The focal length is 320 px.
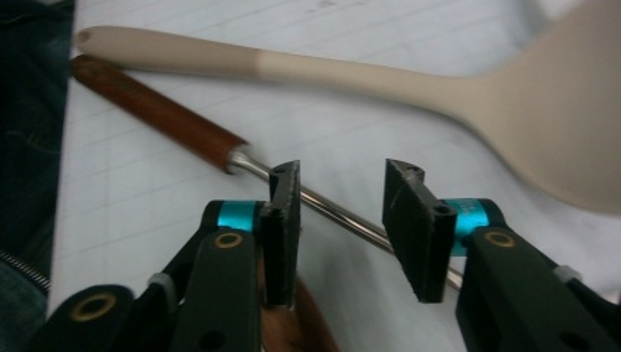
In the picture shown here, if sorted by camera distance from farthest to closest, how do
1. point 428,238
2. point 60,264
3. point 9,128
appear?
1. point 9,128
2. point 60,264
3. point 428,238

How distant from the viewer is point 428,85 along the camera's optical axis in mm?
135

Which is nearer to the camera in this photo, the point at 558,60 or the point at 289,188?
the point at 289,188

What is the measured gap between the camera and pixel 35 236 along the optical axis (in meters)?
0.245

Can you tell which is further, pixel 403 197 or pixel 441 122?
pixel 441 122

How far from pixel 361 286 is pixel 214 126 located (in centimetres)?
9.1

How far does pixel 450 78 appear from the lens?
0.137m

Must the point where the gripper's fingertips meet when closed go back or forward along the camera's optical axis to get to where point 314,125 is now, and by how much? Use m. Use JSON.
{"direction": "forward", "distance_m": 0.041}

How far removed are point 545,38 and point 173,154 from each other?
174 millimetres

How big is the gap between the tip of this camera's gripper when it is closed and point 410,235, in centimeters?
3.7

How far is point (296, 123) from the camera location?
0.156 meters

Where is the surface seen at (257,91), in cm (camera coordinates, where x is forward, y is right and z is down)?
(16.7, -2.8, -4.4)

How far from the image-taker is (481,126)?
13.1cm

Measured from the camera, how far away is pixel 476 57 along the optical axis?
0.154m

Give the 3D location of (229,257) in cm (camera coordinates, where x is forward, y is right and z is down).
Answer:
(6.3, -1.6, 1.6)

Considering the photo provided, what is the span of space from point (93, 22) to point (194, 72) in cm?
10.5

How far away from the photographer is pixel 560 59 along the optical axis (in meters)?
0.122

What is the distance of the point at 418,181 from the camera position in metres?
0.084

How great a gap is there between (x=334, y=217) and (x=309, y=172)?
2.4cm

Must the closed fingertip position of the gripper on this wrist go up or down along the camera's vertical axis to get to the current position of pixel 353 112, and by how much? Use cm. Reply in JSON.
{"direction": "up", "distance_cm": 3.7}

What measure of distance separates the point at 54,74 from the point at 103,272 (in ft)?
0.868

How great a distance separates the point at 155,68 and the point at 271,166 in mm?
94

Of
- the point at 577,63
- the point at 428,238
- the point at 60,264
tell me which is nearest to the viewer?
the point at 428,238

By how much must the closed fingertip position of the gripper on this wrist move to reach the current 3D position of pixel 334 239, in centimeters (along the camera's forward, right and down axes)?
(1.9, 0.1, 2.0)

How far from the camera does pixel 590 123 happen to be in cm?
11.2

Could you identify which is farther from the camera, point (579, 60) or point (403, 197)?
point (579, 60)

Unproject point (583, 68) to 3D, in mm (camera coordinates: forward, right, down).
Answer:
(116, 100, -39)
